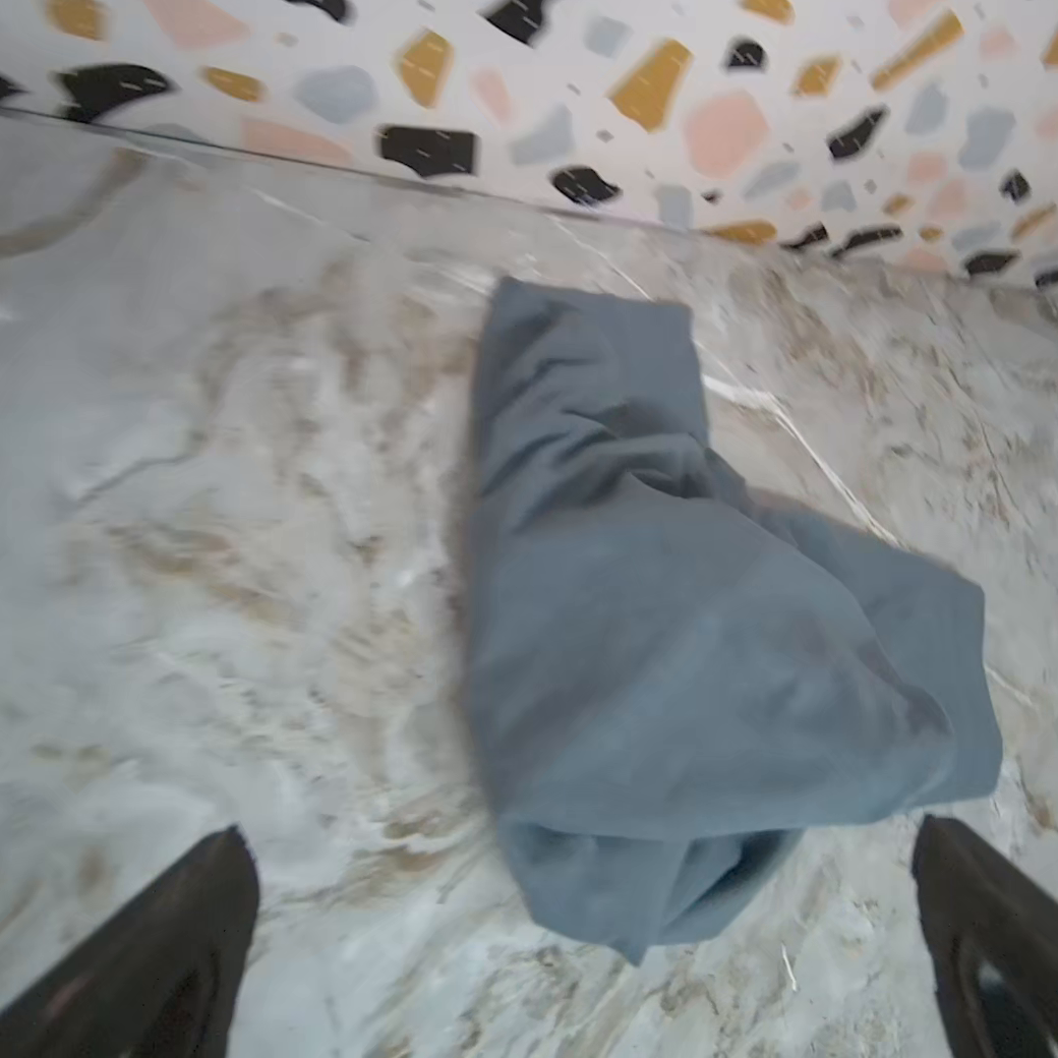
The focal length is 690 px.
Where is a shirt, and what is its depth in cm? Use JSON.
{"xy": [678, 598], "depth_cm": 27.3}
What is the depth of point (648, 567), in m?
0.278
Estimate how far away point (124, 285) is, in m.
0.297
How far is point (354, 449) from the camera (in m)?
0.318
